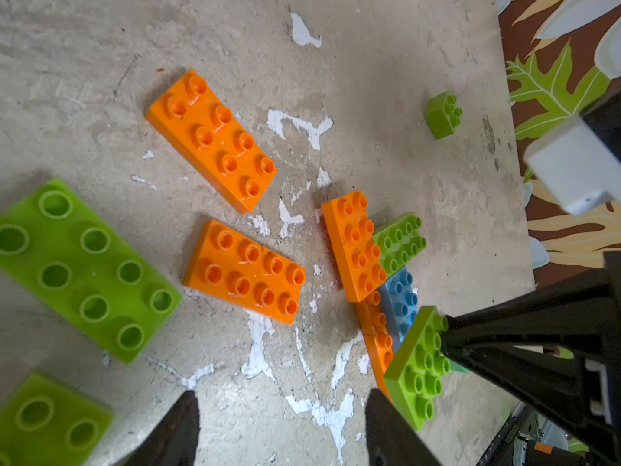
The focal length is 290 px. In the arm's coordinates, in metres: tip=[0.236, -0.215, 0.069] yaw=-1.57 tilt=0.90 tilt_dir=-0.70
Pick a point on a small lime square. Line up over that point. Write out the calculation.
Small lime square: at (444, 114)
Going straight down, the gripper lands at: (208, 371)
Gap right in the picture: about 0.236 m
Gap up in the picture: about 0.204 m
Picture right, in the arm's axes = (cos(yaw), sin(yaw)) = (cos(-1.57), sin(-1.57)) = (0.001, -1.000)
Picture up, in the arm's axes = (-sin(yaw), cos(yaw)) = (1.000, 0.001)
Move = gap right * picture right + gap up * picture up = 0.236 * (0.001, -1.000) + 0.204 * (1.000, 0.001) = (0.204, -0.236) m
Goal = tip + move = (0.236, -0.215) + (0.204, -0.236) = (0.440, -0.451) m
Length of the move = sqrt(0.204^2 + (-0.236)^2) = 0.312 m
Lined up before the move (within 0.02 m)? 0.312 >= 0.02, so no
